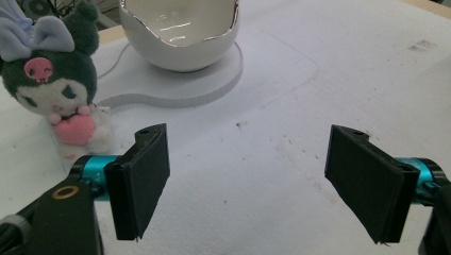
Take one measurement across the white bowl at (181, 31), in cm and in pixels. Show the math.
Physical span ≈ 11.8 cm
Opposite edges: (127, 36), (235, 36)
Span in the image = 235 − 127 = 108 px
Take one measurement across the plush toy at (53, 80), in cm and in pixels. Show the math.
Physical span ≈ 11.0 cm
Opposite edges: (46, 17), (62, 156)
Span in the image = √((62 − 46)² + (156 − 17)²) = 140 px
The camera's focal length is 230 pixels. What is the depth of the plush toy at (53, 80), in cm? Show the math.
Distance from the camera = focal length × physical span / span in the image = 230 × 11.0 / 140 = 18.1 cm
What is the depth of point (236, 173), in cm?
22.1
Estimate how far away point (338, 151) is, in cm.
9.5
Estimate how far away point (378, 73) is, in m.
0.325
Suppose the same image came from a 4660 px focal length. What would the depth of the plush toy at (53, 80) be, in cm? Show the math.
Distance from the camera = focal length × physical span / span in the image = 4660 × 11.0 / 140 = 366.1 cm
